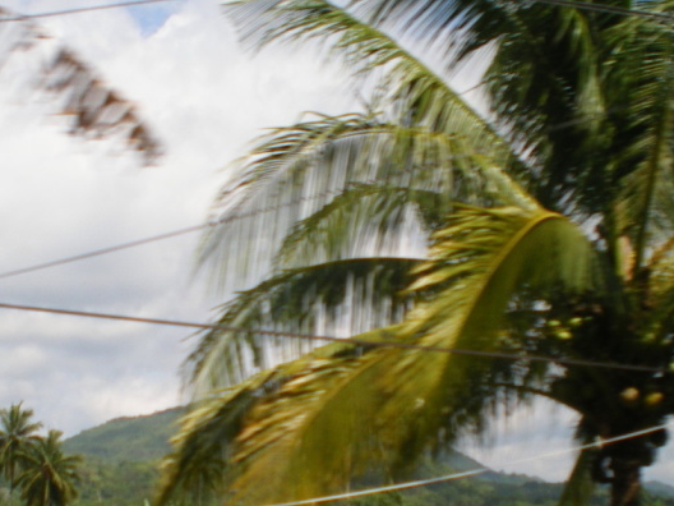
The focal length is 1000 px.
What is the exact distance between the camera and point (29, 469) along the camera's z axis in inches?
795

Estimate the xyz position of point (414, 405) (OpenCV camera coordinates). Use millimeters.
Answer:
(391, 779, 5101)

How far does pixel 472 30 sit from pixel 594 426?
9.15 ft

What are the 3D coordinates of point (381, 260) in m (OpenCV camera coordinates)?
(0.28, 0.05, 6.62)

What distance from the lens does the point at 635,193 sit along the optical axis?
6.56m

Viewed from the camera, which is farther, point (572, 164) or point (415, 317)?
point (572, 164)

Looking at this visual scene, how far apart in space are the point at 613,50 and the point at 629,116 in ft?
1.70

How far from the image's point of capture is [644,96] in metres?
6.68

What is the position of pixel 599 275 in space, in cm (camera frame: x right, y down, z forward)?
(149, 14, 588)

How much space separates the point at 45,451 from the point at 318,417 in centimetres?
1680

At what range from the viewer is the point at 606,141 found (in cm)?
681

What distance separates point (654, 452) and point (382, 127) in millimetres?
2782

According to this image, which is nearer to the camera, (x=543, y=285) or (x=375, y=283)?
(x=543, y=285)

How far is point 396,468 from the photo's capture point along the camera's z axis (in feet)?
19.3

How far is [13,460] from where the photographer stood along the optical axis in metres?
20.2

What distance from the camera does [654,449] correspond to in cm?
665

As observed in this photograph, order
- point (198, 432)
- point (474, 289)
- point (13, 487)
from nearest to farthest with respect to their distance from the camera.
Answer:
point (474, 289)
point (198, 432)
point (13, 487)

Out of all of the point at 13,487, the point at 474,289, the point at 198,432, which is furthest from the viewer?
the point at 13,487

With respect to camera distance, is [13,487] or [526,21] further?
[13,487]

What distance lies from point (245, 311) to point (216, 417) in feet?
2.38

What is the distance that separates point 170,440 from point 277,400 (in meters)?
1.14

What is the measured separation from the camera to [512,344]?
6419 mm

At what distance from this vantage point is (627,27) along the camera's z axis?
6.88m
